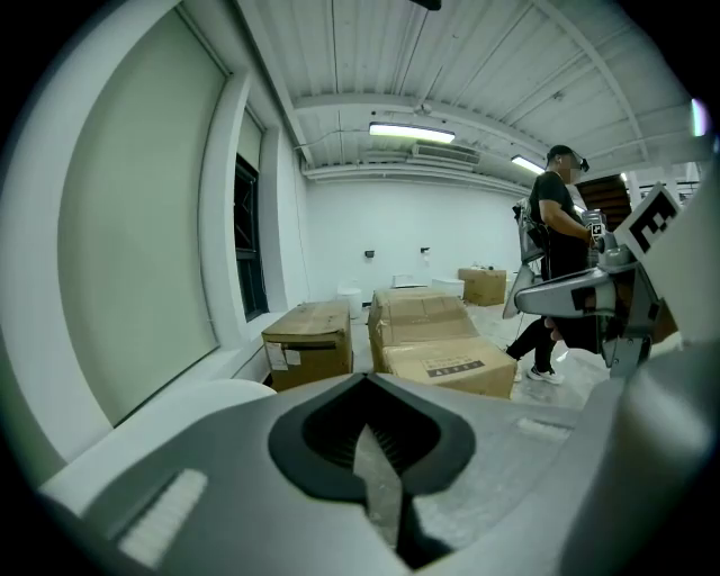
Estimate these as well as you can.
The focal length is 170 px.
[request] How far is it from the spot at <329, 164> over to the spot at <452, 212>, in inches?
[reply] Roughly 102.1 inches in a straight line.
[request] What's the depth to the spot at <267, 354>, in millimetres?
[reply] Its depth is about 825 millimetres.
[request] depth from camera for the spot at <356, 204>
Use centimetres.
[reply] Looks like 289.9 centimetres.
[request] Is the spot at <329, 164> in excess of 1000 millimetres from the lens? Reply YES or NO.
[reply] YES
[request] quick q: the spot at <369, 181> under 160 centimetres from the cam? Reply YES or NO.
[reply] NO
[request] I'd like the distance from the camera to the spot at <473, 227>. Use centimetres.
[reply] It's 311.9 centimetres away.
